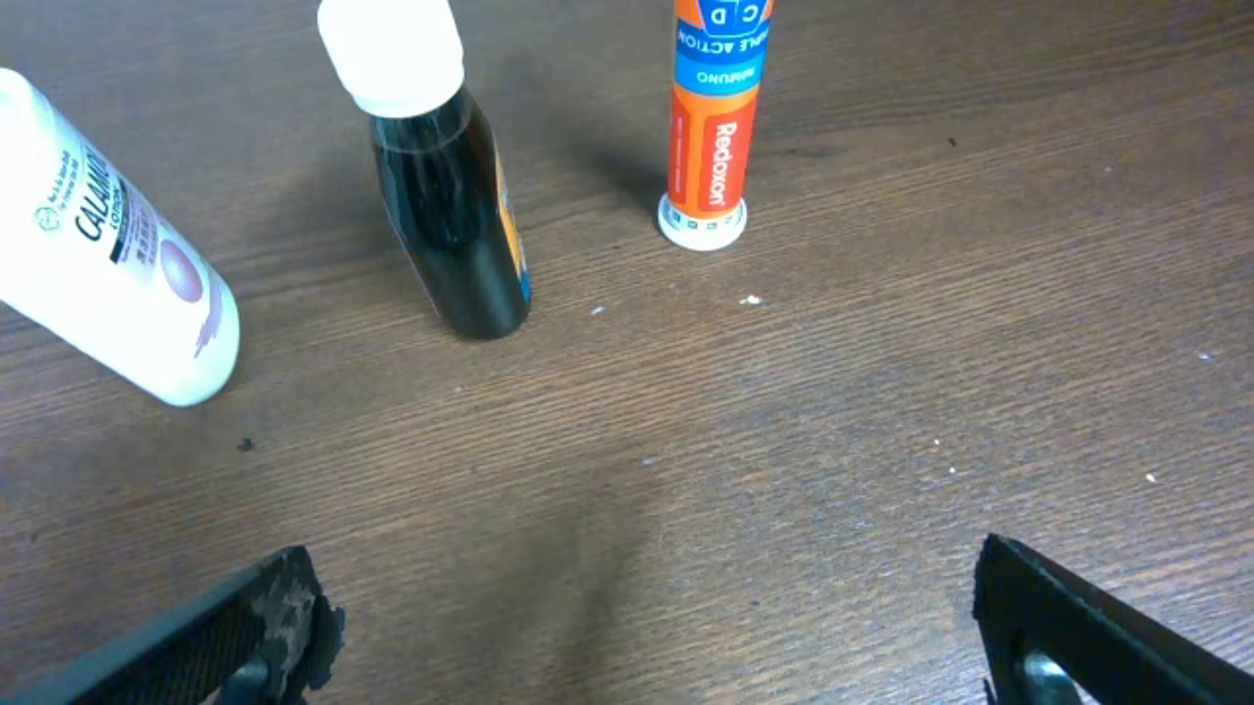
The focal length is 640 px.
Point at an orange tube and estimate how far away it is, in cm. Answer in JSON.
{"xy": [712, 124], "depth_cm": 20.1}
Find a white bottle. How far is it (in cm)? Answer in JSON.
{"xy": [108, 245], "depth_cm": 17.2}
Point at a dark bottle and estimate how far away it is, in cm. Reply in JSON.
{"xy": [447, 187], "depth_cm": 16.7}
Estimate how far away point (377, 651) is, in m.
0.178
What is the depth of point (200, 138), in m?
0.295
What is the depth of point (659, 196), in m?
0.262
